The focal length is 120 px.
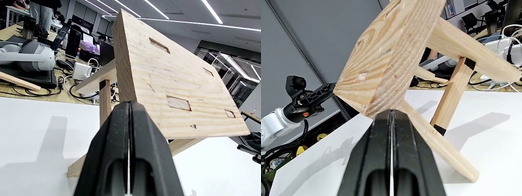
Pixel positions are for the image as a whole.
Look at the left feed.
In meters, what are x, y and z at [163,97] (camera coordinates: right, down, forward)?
(0.035, -0.004, 0.126)

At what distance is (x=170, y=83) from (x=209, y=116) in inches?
2.90

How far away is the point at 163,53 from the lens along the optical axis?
0.166 meters

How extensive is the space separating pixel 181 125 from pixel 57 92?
0.489 meters

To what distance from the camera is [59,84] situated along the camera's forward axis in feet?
1.711

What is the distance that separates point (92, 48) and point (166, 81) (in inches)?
43.00

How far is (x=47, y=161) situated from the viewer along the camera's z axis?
0.240 m

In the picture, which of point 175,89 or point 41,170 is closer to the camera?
point 175,89

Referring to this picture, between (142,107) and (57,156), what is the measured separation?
26.0 cm

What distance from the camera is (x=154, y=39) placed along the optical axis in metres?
0.167

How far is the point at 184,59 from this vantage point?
0.199 m

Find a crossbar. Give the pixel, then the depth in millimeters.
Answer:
[95, 78], 203 millimeters

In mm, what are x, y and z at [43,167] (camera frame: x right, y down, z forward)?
(-158, 124, 228)

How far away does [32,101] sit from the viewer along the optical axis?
37.0 centimetres

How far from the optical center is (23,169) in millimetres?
212

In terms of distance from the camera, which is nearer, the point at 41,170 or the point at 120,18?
the point at 120,18

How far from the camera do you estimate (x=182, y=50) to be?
0.209 meters

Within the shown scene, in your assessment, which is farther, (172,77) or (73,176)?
(73,176)
